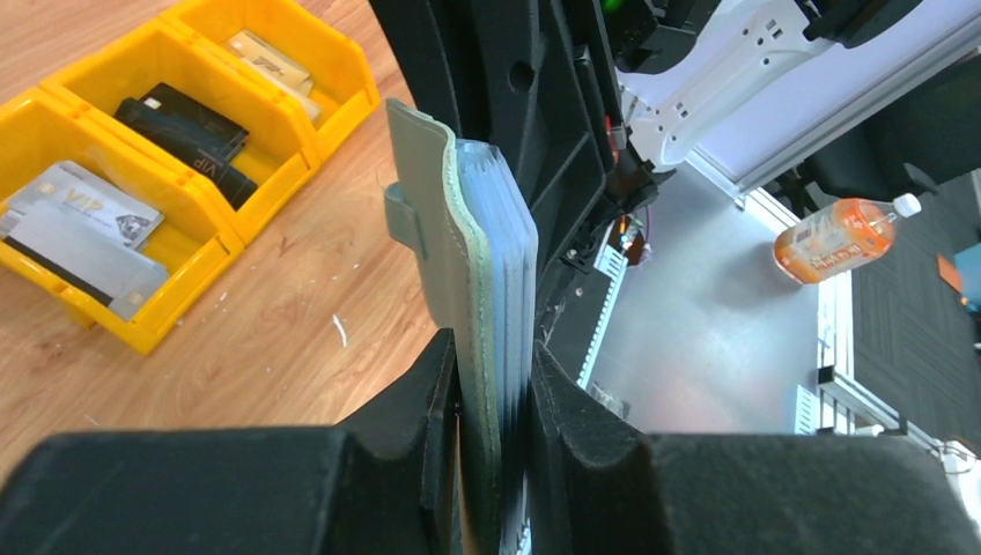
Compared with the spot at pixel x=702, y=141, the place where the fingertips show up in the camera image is lower.
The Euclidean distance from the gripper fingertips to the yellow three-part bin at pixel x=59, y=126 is 439 mm.
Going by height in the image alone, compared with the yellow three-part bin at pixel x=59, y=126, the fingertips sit lower.
